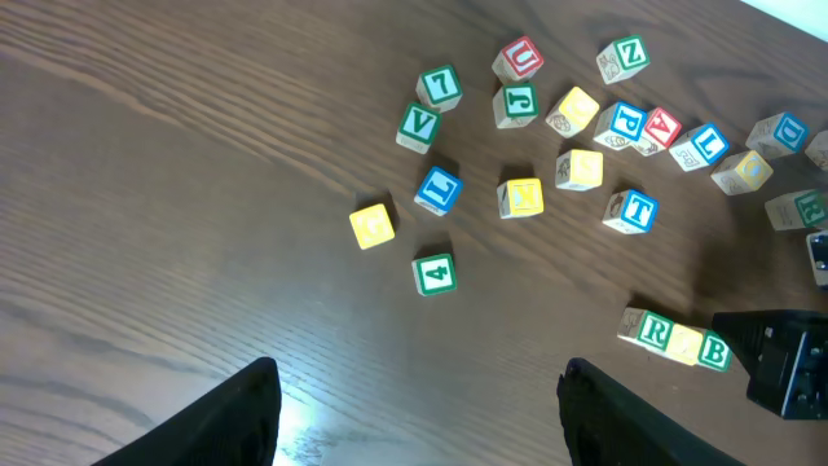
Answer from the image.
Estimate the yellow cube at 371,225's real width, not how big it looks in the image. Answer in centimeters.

3.1 cm

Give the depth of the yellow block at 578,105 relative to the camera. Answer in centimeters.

37.7 cm

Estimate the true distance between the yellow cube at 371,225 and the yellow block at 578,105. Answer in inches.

8.5 in

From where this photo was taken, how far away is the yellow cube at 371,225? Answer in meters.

0.347 m

